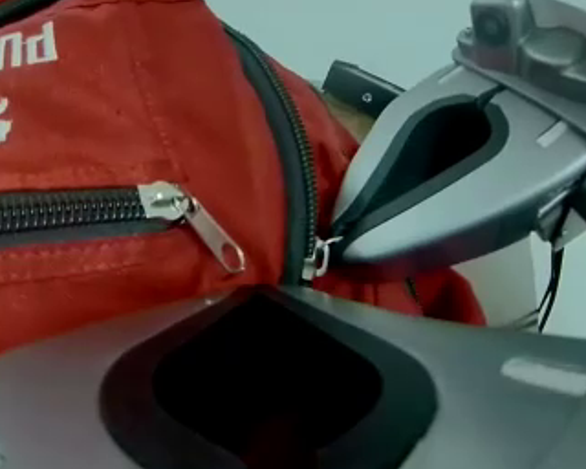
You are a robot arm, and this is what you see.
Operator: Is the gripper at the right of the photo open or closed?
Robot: The gripper at the right appears to be closed, with its tip at the zipper pull.
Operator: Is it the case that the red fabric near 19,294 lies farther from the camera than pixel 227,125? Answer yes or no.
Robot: No.
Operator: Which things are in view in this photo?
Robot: A red bag with zippers, two grey gripper parts with dark openings, a small black object and some dark cables are in view.
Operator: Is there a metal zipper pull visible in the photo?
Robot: Yes, a metal zipper pull is visible.
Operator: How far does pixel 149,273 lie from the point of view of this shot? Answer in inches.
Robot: Approximately 3.3 in.
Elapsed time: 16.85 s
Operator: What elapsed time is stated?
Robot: 16.85 s
